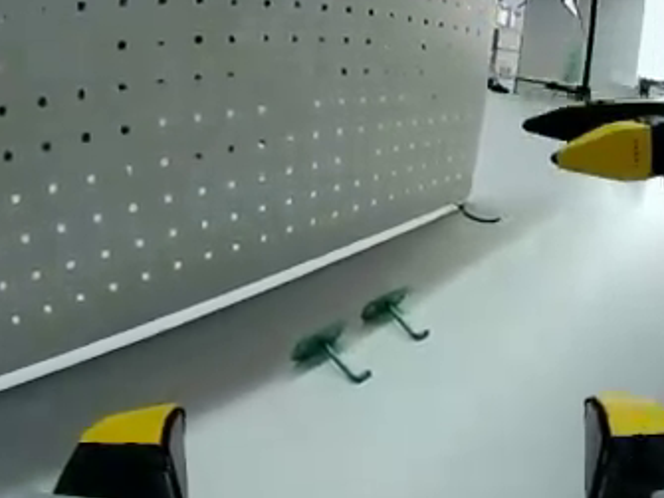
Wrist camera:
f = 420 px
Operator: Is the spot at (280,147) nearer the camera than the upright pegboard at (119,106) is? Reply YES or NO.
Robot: NO
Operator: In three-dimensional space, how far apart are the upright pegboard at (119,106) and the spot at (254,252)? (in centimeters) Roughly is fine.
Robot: About 16 cm
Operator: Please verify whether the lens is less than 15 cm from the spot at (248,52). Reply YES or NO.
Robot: NO
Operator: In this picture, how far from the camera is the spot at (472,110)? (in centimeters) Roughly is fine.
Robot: About 47 cm
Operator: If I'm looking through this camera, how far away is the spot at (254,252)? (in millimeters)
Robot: About 340 mm
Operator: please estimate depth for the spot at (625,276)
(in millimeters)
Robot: About 388 mm
